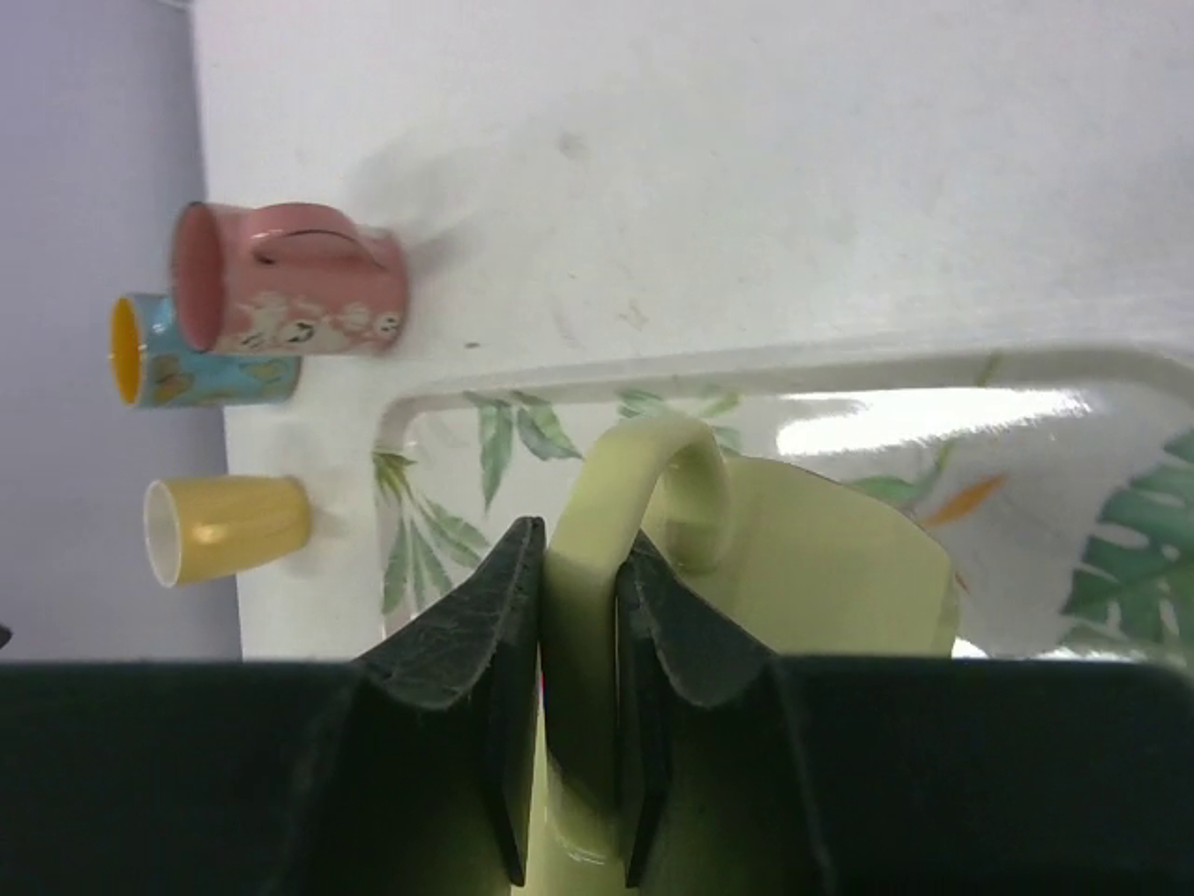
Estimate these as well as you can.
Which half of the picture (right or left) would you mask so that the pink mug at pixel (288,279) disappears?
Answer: left
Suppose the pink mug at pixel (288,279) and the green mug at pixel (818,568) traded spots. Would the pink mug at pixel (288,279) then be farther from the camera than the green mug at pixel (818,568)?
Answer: no
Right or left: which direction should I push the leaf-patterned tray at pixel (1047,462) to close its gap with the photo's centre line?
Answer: left
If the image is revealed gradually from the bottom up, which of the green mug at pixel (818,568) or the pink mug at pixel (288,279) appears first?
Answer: the green mug
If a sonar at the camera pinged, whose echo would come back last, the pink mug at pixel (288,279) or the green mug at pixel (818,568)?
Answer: the pink mug
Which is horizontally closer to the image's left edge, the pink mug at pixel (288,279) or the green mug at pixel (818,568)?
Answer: the pink mug
